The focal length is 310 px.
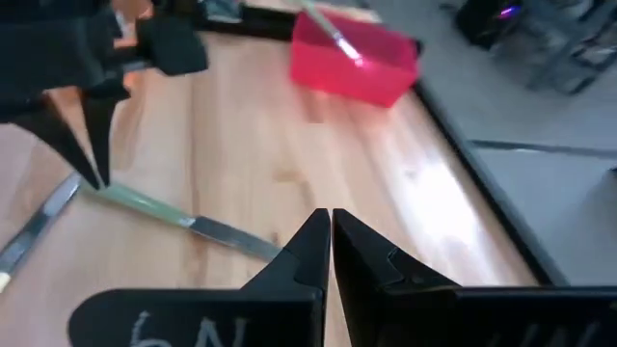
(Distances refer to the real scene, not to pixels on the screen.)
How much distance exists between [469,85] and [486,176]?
8.029 ft

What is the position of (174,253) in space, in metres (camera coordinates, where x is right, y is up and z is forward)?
(-0.108, -0.069, 0.261)

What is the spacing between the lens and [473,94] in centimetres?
239.2

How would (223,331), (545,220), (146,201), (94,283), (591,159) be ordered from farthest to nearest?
(591,159)
(545,220)
(146,201)
(94,283)
(223,331)

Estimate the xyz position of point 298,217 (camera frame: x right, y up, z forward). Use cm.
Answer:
(-0.6, -4.6, 31.4)

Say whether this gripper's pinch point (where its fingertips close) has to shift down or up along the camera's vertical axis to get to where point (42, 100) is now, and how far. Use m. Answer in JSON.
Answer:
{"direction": "up", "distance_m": 0.060}

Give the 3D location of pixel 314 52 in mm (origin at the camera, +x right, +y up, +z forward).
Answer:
(14, 159, 421)

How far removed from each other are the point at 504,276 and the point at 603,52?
12.291ft

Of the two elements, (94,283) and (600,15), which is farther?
(600,15)

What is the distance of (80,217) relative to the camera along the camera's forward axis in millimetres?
260

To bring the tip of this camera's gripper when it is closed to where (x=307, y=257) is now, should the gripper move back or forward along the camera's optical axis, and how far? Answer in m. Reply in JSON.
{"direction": "back", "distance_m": 0.039}

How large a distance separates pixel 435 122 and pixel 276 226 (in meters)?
0.317

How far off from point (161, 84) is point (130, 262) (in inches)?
9.23

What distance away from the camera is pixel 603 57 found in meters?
2.844

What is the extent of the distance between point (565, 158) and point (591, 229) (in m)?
0.622

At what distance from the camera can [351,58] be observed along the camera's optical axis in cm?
42.1

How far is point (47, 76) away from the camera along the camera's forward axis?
0.473 feet

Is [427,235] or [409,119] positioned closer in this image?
[427,235]

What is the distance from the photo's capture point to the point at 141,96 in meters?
0.367

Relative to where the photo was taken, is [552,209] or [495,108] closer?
[552,209]

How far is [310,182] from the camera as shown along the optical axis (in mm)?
347

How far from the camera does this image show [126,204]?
0.277 meters

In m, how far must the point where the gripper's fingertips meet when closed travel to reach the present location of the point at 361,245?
0.032

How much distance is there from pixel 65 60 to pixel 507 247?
42.8 cm

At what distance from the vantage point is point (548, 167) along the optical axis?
2003 mm

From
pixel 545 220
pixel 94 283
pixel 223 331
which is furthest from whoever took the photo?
pixel 545 220

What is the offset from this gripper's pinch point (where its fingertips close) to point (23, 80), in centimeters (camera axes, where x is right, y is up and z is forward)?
(-13.8, 6.0, 3.1)
